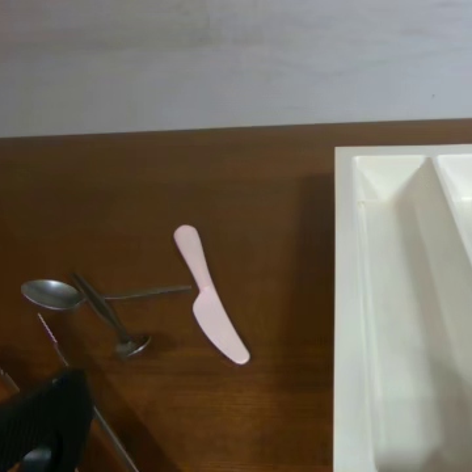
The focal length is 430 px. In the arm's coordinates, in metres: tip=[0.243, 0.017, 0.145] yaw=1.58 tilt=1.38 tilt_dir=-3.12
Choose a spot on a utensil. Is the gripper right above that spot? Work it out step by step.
Utensil: at (131, 345)
Where the gripper would land: below the picture
Offset right in the picture ≈ -0.125 m
Offset up in the picture ≈ 0.140 m
Picture right, in the arm's axes = (cos(yaw), sin(yaw)) = (cos(1.58), sin(1.58)) = (-0.009, 1.000)
Picture up, in the arm's axes = (-sin(yaw), cos(yaw)) = (-1.000, -0.009)
Move = offset right * picture right + offset up * picture up = -0.125 * (-0.009, 1.000) + 0.140 * (-1.000, -0.009) = (-0.139, -0.126) m
New position = tip + move = (0.243, 0.017) + (-0.139, -0.126) = (0.104, -0.109) m
Distance to move = sqrt((-0.139)^2 + (-0.126)^2) = 0.188 m
Lined up (within 0.02 m)? 0.188 >= 0.02, so no
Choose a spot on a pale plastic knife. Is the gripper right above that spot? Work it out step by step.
Pale plastic knife: at (210, 315)
Where the gripper would land: below the picture
Offset right in the picture ≈ -0.072 m
Offset up in the picture ≈ 0.167 m
Picture right, in the arm's axes = (cos(yaw), sin(yaw)) = (cos(1.58), sin(1.58)) = (-0.009, 1.000)
Picture up, in the arm's axes = (-sin(yaw), cos(yaw)) = (-1.000, -0.009)
Move = offset right * picture right + offset up * picture up = -0.072 * (-0.009, 1.000) + 0.167 * (-1.000, -0.009) = (-0.166, -0.074) m
New position = tip + move = (0.243, 0.017) + (-0.166, -0.074) = (0.077, -0.057) m
Distance to move = sqrt((-0.166)^2 + (-0.074)^2) = 0.182 m
Lined up (within 0.02 m)? 0.182 >= 0.02, so no
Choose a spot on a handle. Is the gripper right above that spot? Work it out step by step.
Handle: at (186, 237)
Where the gripper would land: below the picture
Offset right in the picture ≈ -0.112 m
Offset up in the picture ≈ 0.266 m
Picture right, in the arm's axes = (cos(yaw), sin(yaw)) = (cos(1.58), sin(1.58)) = (-0.009, 1.000)
Picture up, in the arm's axes = (-sin(yaw), cos(yaw)) = (-1.000, -0.009)
Move = offset right * picture right + offset up * picture up = -0.112 * (-0.009, 1.000) + 0.266 * (-1.000, -0.009) = (-0.265, -0.114) m
New position = tip + move = (0.243, 0.017) + (-0.265, -0.114) = (-0.022, -0.097) m
Distance to move = sqrt((-0.265)^2 + (-0.114)^2) = 0.288 m
Lined up (within 0.02 m)? 0.288 >= 0.02, so no
